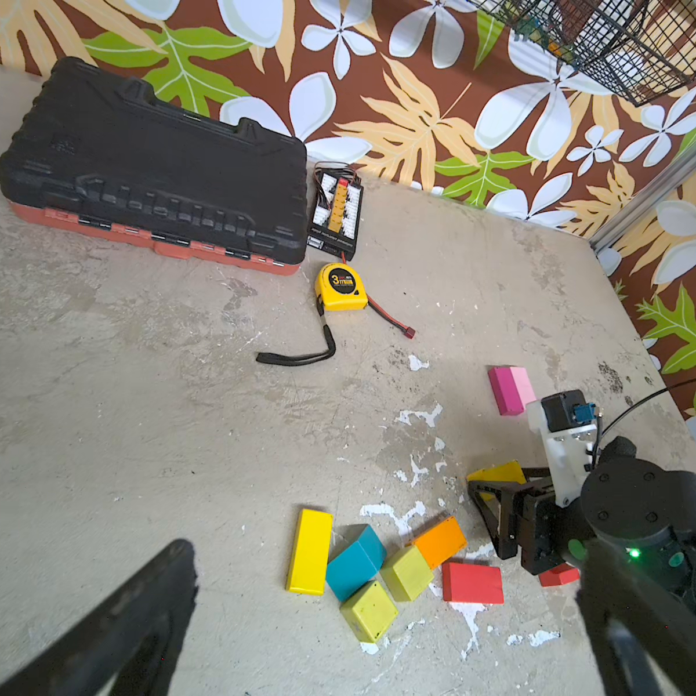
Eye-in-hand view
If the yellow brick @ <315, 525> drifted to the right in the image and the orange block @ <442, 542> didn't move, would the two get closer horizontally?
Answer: yes
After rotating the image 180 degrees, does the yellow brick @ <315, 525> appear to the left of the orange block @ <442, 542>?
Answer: no
